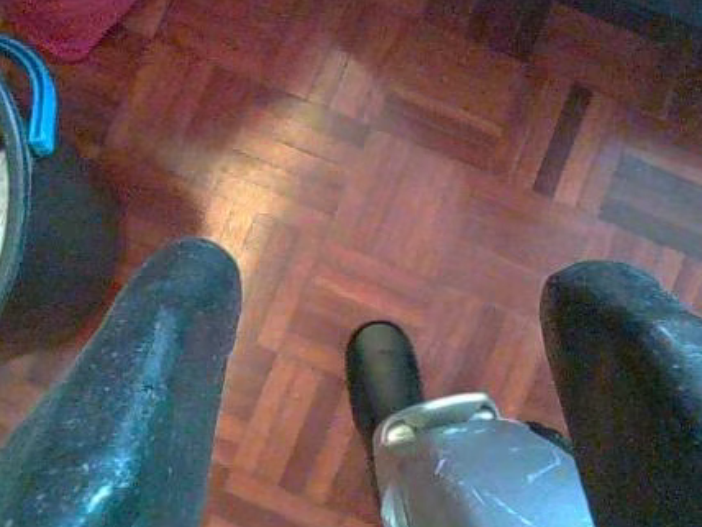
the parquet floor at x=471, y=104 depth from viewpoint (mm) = 681
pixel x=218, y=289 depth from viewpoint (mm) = 90
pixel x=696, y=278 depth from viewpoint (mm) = 687
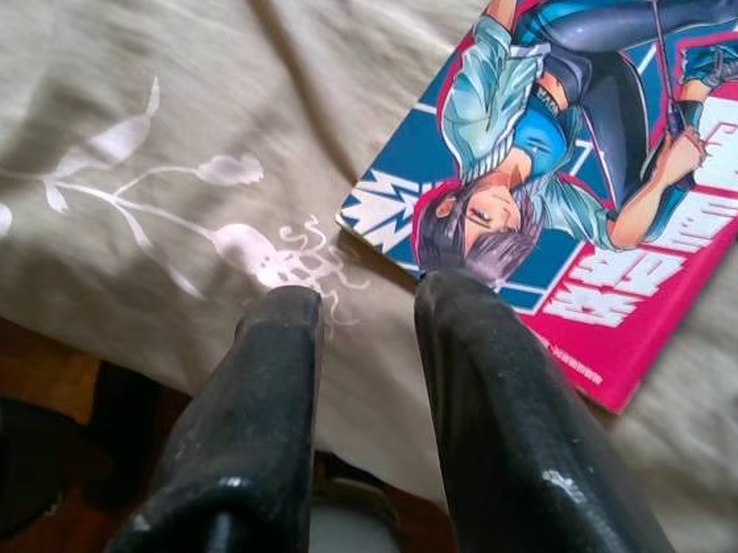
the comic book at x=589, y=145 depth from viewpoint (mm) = 244
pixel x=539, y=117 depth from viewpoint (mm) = 246
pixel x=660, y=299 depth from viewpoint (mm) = 238
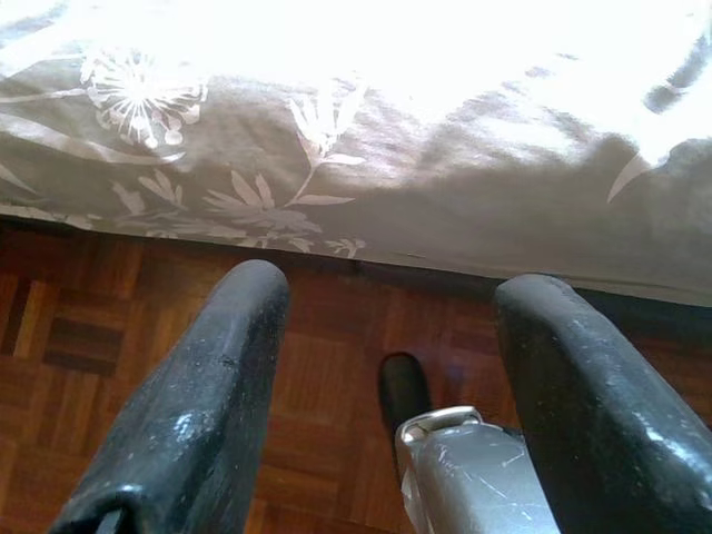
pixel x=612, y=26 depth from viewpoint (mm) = 255
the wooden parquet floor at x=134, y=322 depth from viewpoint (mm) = 729
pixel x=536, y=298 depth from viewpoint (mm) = 87
